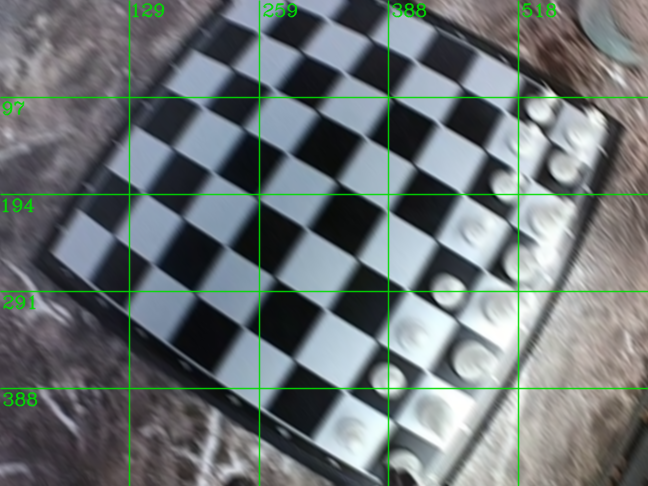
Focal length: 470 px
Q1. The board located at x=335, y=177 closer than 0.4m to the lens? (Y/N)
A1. Y

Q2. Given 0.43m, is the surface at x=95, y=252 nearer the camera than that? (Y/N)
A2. Y

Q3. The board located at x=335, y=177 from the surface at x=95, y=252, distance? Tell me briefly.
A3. Straight line: 0.149m.

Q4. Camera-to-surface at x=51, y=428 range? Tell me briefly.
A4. The camera is 0.252m from the surface at x=51, y=428.

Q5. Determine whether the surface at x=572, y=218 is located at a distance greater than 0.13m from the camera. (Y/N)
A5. Y

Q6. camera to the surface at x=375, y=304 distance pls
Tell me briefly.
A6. The surface at x=375, y=304 sits about 0.245m away.

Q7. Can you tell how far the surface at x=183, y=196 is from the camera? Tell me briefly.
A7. Estimated at 0.261m.

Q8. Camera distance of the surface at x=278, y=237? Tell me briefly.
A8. The depth is 0.254m.

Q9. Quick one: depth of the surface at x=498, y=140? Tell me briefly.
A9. 0.261m.

